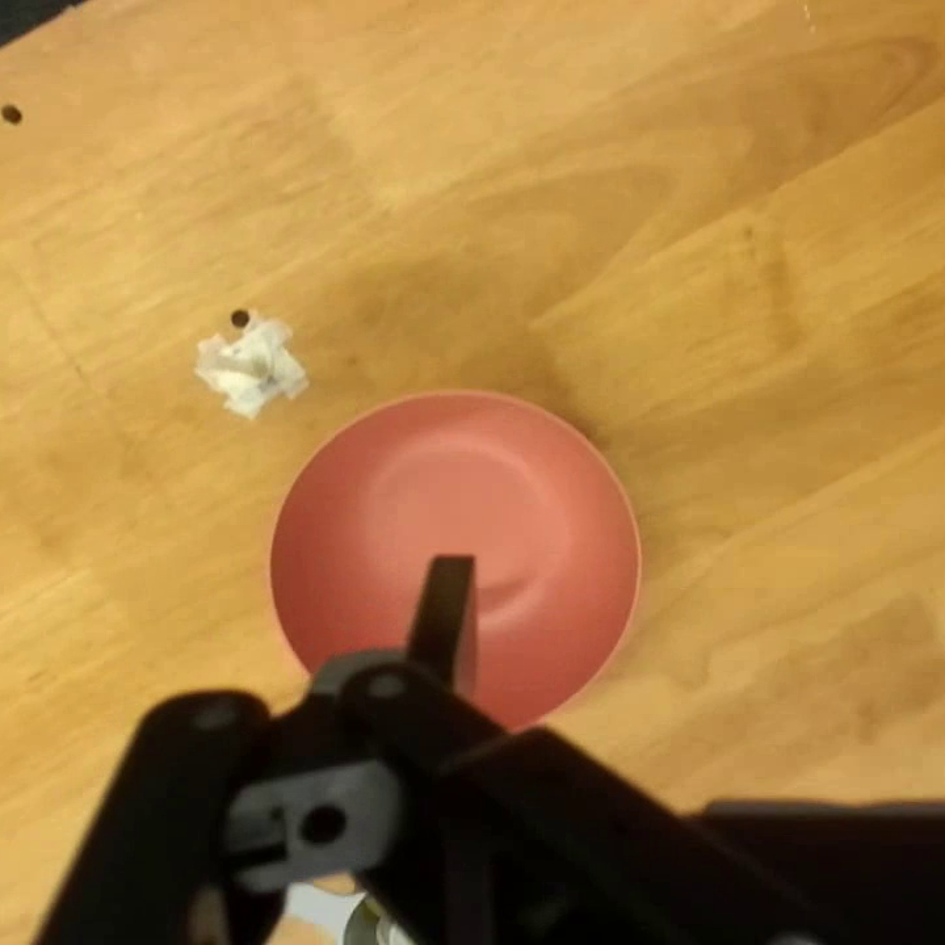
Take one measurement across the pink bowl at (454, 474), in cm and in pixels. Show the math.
Actual span ~ 16.8 cm
Opposite edges: (286, 498), (636, 597)
Span in the image = sqrt((636 - 286)**2 + (597 - 498)**2) = 364 px
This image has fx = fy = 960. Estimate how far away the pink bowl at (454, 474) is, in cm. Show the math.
Distance from the camera = focal length * actual span / span in the image = 960 * 16.8 / 364 = 44.3 cm
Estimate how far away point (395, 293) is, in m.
0.469
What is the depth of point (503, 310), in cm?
47.6
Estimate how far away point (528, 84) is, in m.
0.454
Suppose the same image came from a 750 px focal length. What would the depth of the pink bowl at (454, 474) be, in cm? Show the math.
Distance from the camera = focal length * actual span / span in the image = 750 * 16.8 / 364 = 34.6 cm
